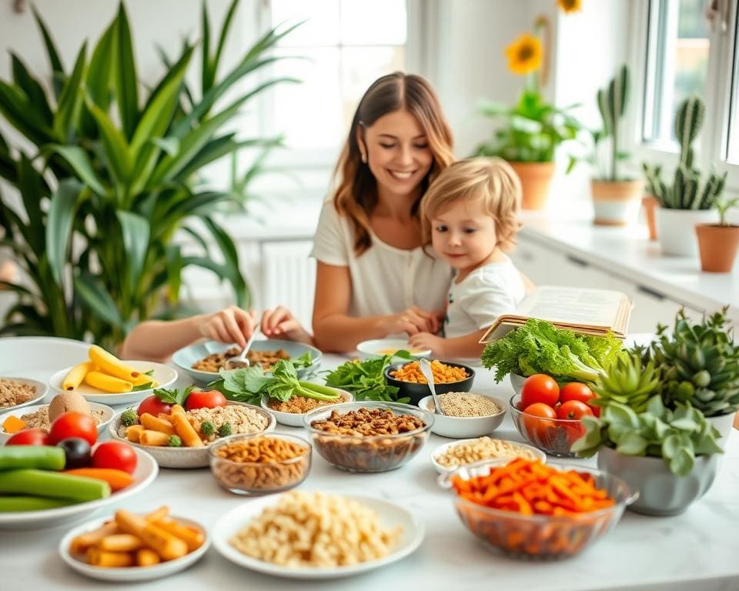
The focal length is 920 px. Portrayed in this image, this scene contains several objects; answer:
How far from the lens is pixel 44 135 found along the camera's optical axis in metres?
3.04

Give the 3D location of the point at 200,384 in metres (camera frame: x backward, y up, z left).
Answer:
(-1.80, -0.18, 0.33)

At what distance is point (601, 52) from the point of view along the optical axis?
3.92 m

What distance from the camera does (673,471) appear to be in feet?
3.83

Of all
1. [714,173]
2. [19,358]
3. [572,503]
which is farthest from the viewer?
[714,173]

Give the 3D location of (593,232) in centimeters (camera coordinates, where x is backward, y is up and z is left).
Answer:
(-345, 24, -84)

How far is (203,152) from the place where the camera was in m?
3.14

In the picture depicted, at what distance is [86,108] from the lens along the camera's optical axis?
10.1ft

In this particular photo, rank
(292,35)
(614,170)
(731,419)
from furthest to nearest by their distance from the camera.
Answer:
(292,35)
(614,170)
(731,419)

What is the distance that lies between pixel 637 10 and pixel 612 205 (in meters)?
0.94

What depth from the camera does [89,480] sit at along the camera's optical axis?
3.78 feet

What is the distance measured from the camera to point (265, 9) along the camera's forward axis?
4117 millimetres

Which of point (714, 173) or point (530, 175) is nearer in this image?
point (714, 173)

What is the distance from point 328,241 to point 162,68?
6.16 ft

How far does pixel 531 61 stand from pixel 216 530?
123 inches

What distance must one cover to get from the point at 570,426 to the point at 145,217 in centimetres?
204

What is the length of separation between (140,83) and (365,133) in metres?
1.63

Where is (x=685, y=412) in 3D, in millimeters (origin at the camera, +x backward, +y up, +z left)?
(-1205, -154, -416)

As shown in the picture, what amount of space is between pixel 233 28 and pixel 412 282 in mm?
2078

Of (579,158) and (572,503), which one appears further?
(579,158)

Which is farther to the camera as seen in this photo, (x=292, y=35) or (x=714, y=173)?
(x=292, y=35)

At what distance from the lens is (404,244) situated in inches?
94.2

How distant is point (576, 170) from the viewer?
414cm
